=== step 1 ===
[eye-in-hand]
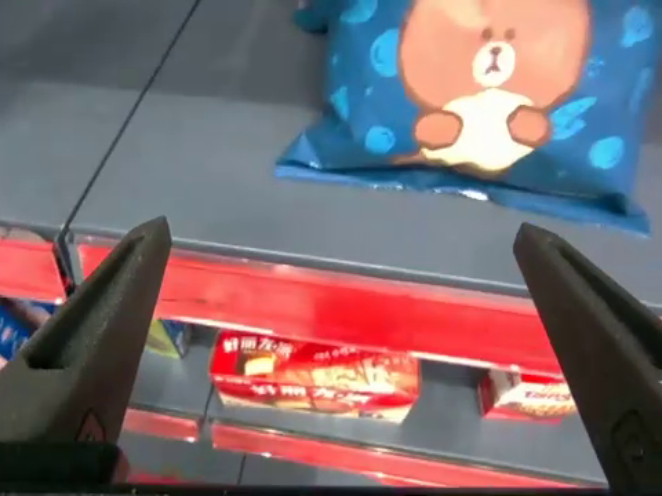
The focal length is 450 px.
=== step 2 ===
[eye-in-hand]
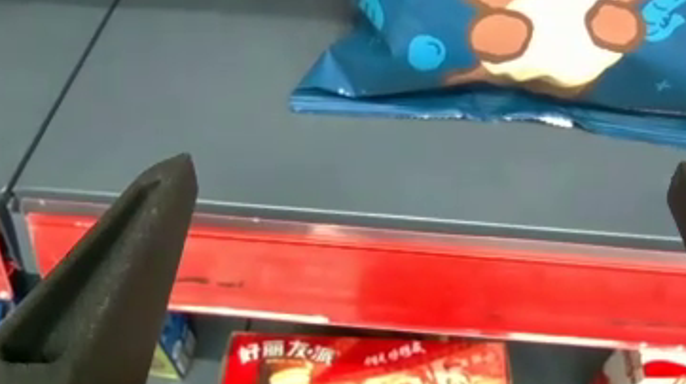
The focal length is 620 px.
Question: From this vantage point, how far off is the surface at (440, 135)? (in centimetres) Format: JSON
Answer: {"estimate_cm": 27.5}

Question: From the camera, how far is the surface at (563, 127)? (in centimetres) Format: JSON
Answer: {"estimate_cm": 27.4}

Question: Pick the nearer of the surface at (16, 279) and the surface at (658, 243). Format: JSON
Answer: {"estimate": "surface at (658, 243)"}

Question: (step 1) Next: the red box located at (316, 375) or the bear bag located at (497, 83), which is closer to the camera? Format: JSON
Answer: {"estimate": "bear bag"}

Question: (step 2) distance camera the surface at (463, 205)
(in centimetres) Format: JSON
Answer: {"estimate_cm": 25.0}

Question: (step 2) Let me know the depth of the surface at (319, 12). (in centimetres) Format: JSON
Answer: {"estimate_cm": 33.3}

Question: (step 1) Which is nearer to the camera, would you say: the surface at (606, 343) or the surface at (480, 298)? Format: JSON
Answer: {"estimate": "surface at (606, 343)"}

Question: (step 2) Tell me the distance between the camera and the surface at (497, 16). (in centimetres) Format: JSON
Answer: {"estimate_cm": 23.0}

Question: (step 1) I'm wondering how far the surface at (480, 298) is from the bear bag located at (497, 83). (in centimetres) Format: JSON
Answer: {"estimate_cm": 10.6}

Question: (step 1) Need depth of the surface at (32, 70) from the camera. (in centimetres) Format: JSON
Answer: {"estimate_cm": 33.0}

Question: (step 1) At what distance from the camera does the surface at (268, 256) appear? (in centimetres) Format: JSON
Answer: {"estimate_cm": 24.4}

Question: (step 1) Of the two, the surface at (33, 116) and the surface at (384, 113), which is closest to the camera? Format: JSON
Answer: {"estimate": "surface at (384, 113)"}

